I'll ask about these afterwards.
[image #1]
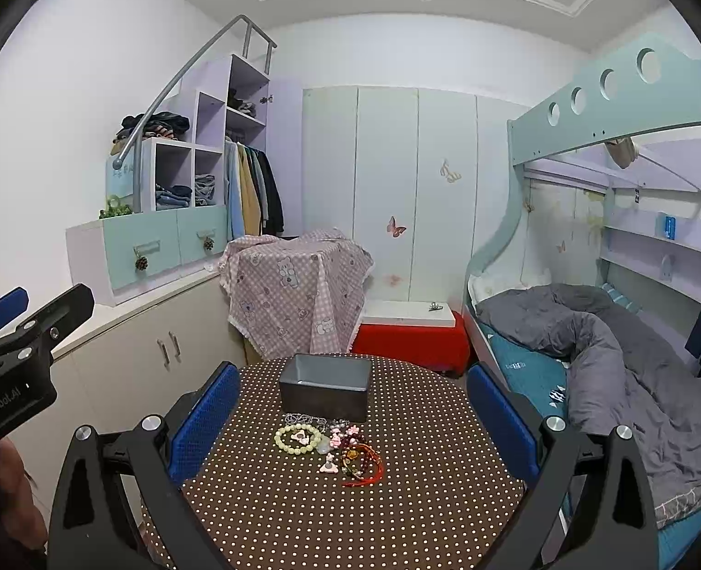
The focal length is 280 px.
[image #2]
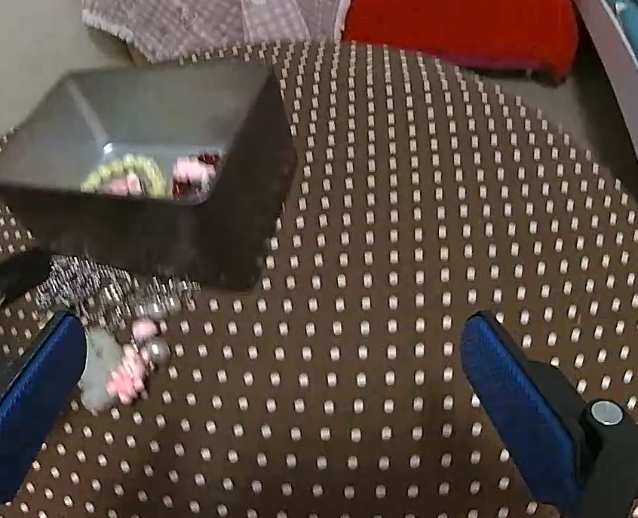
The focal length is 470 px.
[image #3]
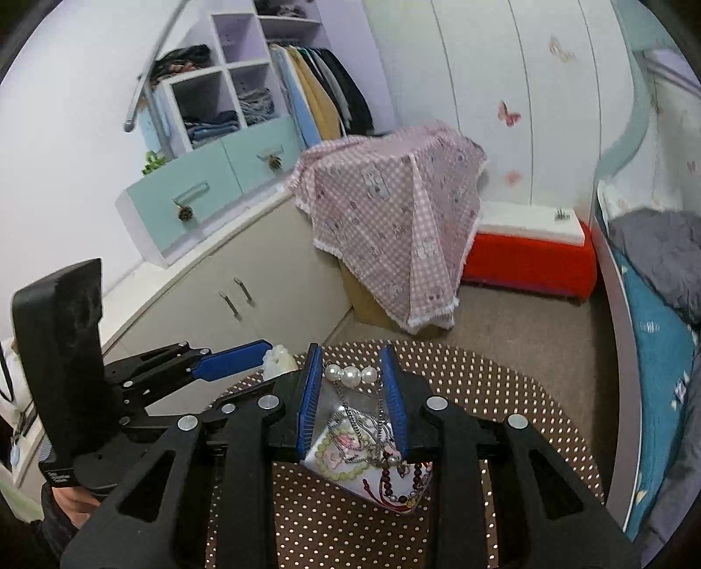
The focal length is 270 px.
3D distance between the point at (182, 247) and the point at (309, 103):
30.5 in
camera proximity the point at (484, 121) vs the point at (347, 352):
The point at (347, 352)
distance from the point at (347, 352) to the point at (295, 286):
27.7 in
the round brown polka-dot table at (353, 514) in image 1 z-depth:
9.9 in
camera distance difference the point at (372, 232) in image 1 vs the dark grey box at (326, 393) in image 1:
54.9 in
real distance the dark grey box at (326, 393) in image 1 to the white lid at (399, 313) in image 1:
51.8 in
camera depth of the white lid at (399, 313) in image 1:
66.3 in
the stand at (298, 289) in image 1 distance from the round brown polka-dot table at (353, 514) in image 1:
39.1 in
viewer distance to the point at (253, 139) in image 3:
33.8 in
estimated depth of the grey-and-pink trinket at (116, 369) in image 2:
7.7 in
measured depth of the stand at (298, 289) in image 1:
46.7 in
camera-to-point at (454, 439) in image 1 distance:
14.5 in
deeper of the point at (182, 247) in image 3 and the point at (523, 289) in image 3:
The point at (523, 289) in image 3
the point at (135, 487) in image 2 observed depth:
6.7 in
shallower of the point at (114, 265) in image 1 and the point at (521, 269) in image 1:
The point at (114, 265) in image 1
